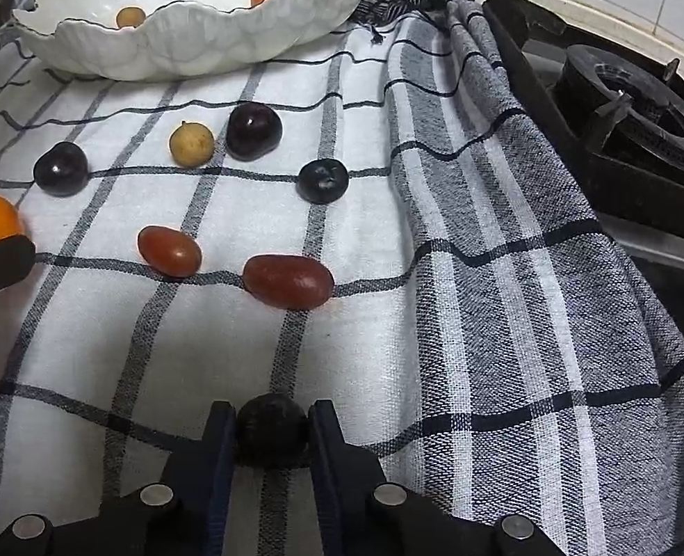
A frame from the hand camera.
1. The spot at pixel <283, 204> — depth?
about 185 mm
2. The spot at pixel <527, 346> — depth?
about 140 mm
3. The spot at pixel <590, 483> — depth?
about 112 mm
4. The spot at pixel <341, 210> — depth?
about 185 mm
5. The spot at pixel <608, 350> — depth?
about 135 mm
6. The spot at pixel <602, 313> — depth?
about 139 mm
